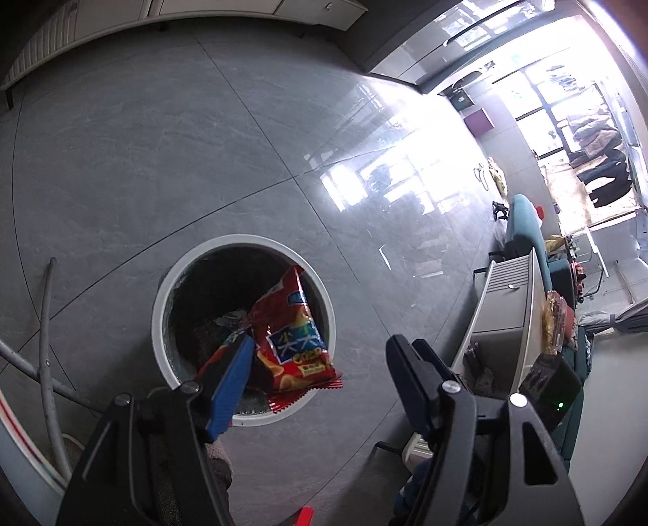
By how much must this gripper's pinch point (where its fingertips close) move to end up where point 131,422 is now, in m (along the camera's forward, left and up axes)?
(-0.079, 0.061, -0.014)

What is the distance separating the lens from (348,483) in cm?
57.6

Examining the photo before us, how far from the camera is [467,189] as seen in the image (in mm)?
1638

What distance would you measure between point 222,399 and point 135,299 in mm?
489

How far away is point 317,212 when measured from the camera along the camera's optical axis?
0.731 metres

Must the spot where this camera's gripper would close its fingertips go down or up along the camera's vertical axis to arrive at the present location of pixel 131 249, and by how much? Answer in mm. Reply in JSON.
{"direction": "up", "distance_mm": 85}

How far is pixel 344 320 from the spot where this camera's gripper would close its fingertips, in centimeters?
58.5

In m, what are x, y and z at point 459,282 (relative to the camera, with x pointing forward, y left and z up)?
(1.181, -0.745, -0.052)

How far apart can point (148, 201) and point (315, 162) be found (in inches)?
21.10

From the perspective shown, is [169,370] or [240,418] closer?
[169,370]

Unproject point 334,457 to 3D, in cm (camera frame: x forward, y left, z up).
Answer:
(57.9, -4.2, -54.0)

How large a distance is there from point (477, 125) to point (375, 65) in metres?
2.303

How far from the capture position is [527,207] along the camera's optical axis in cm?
155.0

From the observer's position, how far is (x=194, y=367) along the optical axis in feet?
1.150

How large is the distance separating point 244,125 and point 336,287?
57.6 cm

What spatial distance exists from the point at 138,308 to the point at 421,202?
3.923 feet

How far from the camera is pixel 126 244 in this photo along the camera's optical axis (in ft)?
1.377

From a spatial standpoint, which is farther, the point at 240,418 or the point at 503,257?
the point at 503,257

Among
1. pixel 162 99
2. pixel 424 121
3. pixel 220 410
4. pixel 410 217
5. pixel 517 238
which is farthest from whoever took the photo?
pixel 424 121

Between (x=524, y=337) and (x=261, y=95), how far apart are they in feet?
4.102

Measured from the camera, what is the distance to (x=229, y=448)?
1.456 ft

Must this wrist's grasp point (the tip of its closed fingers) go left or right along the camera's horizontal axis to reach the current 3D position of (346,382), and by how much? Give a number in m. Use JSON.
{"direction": "right", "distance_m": 0.075}

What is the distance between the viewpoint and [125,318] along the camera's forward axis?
0.392 meters

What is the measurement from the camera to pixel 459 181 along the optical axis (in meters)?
1.565

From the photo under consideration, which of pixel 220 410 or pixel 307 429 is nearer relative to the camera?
pixel 220 410

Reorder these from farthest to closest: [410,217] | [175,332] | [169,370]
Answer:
[410,217] → [175,332] → [169,370]

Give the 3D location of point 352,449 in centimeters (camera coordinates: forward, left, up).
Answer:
(61.7, -9.9, -54.2)
